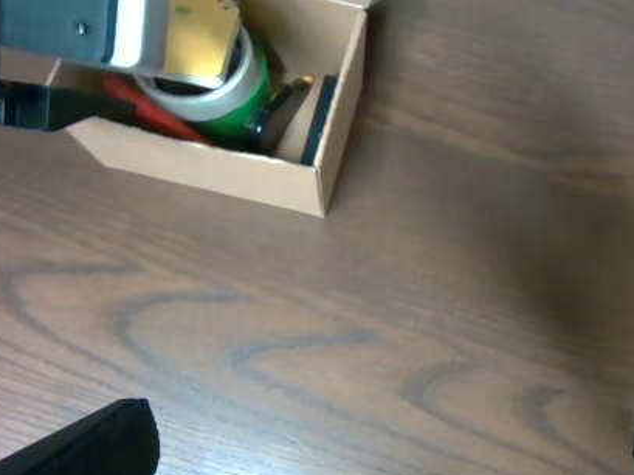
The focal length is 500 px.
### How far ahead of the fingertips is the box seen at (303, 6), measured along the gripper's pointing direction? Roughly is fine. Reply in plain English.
For the fingertips to be even with the box, the arm must advance 35 cm.

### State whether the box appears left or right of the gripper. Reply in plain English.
The lateral correction needed for the box is to the left.

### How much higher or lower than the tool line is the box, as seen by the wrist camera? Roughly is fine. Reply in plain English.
To line the gripper up with the box in its own frame, it must move 8 cm up.

